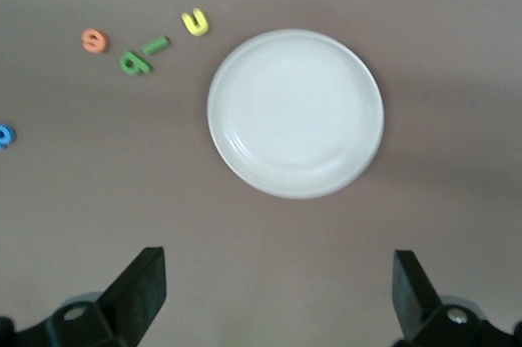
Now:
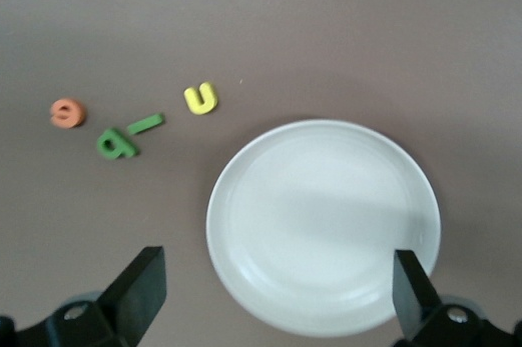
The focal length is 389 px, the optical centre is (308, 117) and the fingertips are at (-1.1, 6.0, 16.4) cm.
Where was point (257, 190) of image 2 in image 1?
[244, 91]
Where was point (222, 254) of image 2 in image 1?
[221, 140]
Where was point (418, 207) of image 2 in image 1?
[367, 99]
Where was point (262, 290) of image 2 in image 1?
[252, 166]
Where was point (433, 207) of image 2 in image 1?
[377, 100]
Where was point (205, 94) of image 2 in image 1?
[199, 19]
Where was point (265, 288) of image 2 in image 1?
[254, 165]
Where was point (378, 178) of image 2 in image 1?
[336, 78]
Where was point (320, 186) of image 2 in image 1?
[292, 86]
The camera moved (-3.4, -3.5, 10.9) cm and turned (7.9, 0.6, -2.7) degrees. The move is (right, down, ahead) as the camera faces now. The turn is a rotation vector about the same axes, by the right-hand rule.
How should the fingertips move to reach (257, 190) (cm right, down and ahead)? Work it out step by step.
In image 1: (244, 91)
Lens distortion: small
Without the rotation = (244, 91) rotated by (-7.9, -0.6, 2.7) degrees = (240, 142)
Parallax in y = 142 − 190 = -48 px
Pixels from centre = 142 − 117 = 25 px
Depth = (focal length × move down − pixels from centre × move ahead) ÷ parallax = (389 × (-3.5) − 25 × 10.9) ÷ (-48) = (-1361.5 − 272.5) ÷ (-48) = -1634 ÷ (-48) = 34.0 cm
Right of the camera = (x − centre x) × depth ÷ focal length = (257 − 308) × 34.0 ÷ 389 = -4.5 cm
Down from the camera = (y − centre y) × depth ÷ focal length = (190 − 117) × 34.0 ÷ 389 = 6.4 cm
From the fingertips = (right, down, depth) − fingertips = (-4.5, 6.4, 34.0) − (-1.1, 6.0, 16.4) = (-3.4, 0.4, 17.6) cm
Between the fingers? no
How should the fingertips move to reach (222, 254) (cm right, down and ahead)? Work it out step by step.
In image 1: (221, 140)
Lens distortion: small
Without the rotation = (221, 140) rotated by (-7.9, -0.6, 2.7) degrees = (213, 190)
Parallax in y = 190 − 254 = -64 px
Pixels from centre = 190 − 117 = 73 px
Depth = (focal length × move down − pixels from centre × move ahead) ÷ parallax = (389 × (-3.5) − 73 × 10.9) ÷ (-64) = (-1361.5 − 795.7) ÷ (-64) = -2157.2 ÷ (-64) = 33.7 cm
Right of the camera = (x − centre x) × depth ÷ focal length = (222 − 308) × 33.7 ÷ 389 = -7.5 cm
Down from the camera = (y − centre y) × depth ÷ focal length = (254 − 117) × 33.7 ÷ 389 = 11.9 cm
From the fingertips = (right, down, depth) − fingertips = (-7.5, 11.9, 33.7) − (-1.1, 6.0, 16.4) = (-6.4, 5.9, 17.3) cm
Between the fingers? no
